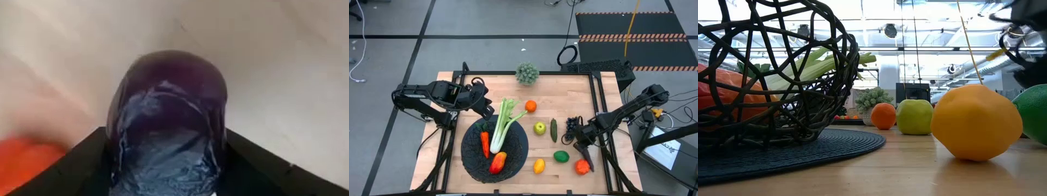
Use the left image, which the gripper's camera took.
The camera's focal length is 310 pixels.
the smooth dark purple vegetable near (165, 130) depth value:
8.3 cm
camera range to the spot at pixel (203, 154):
8.6 cm
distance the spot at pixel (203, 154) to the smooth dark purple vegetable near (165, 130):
1.2 cm
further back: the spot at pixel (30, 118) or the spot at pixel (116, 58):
The spot at pixel (30, 118)
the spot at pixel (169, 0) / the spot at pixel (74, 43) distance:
4.7 cm
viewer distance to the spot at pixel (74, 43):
12.9 cm
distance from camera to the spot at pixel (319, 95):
12.0 cm
